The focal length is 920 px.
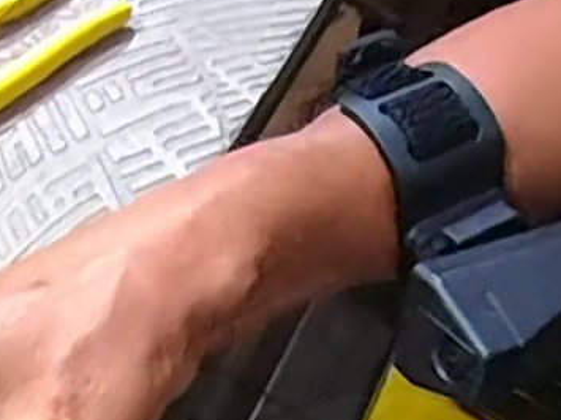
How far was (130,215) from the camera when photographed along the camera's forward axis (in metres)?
0.212

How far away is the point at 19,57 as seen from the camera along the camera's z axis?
1.187ft

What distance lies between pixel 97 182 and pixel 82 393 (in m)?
0.159

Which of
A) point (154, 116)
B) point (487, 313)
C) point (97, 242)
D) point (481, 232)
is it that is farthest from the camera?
point (154, 116)

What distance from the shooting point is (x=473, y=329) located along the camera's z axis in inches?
8.84

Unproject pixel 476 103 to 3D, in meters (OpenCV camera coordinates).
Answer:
(0.054, -0.029, 0.256)

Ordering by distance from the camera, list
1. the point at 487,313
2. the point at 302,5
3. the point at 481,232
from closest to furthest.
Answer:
the point at 487,313, the point at 481,232, the point at 302,5

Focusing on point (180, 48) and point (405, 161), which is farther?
point (180, 48)

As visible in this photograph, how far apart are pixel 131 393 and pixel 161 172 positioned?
0.158m

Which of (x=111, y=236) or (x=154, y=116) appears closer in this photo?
(x=111, y=236)

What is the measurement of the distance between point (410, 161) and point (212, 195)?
0.196ft

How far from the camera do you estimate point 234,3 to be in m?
0.389

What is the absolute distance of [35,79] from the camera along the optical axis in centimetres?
35.6

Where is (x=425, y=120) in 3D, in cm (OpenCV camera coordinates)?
(3.9, -2.4, 24.7)

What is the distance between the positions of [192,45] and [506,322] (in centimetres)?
19.6

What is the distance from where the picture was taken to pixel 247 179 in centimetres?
22.1

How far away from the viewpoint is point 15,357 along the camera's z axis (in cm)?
18.6

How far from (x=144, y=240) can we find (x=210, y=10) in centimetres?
20.5

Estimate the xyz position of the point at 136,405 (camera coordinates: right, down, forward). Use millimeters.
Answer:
(-30, 41, 191)

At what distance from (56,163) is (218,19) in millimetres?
97

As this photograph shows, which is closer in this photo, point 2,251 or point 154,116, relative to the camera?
point 2,251

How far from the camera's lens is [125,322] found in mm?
193

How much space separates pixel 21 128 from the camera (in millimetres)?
345
